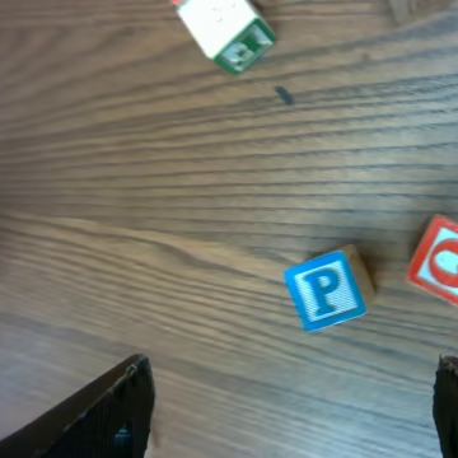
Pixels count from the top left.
**Question:** If the robot collected items in top-down order as shown in the photo, which of the cube near [225, 24] or the block near [457, 260] would be collected later?
**Answer:** the block

**Question:** Which direction word would guide someone correctly about where the cube near [225, 24] is relative to the block near [457, 260], right or left?
**Answer:** left

**Question:** To find the block near [457, 260] in the image after spotting the cube near [225, 24], should I look right or left?
**Answer:** right

**Question:** Cropping slivers off the image's upper edge, which object is lost sooner, the block near [457, 260] or the cube near [225, 24]?
**Answer:** the cube

